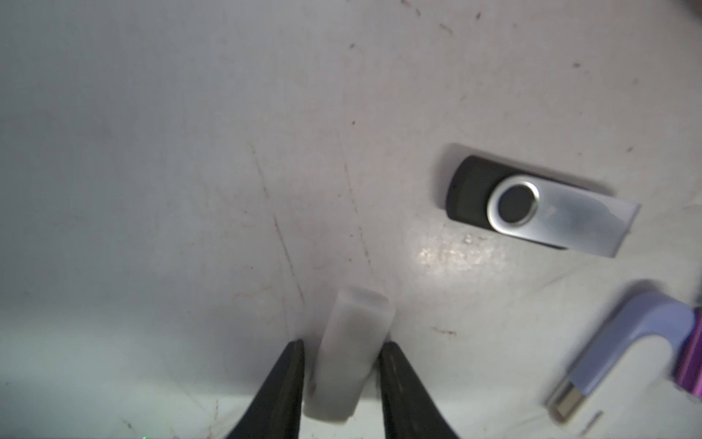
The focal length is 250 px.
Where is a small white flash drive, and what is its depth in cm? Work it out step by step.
Location: (357, 342)
Opposite edges: (319, 345), (373, 366)
Size in pixels = sqrt((373 - 319)**2 + (366 - 345)**2) = 58 px
True size ~ 2.1 cm
Distance from the camera = focal length * true size / size in pixels = 250 * 2.1 / 58 = 9.1 cm
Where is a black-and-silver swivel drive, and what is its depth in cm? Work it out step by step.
Location: (532, 203)
Opposite edges: (450, 183), (625, 235)
Size in pixels = sqrt((625 - 450)**2 + (235 - 183)**2) = 183 px
True size ~ 5.4 cm
Distance from the camera = focal length * true size / size in pixels = 250 * 5.4 / 183 = 7.4 cm
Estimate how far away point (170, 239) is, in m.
0.085
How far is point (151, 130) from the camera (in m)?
0.076
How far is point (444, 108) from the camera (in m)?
0.073
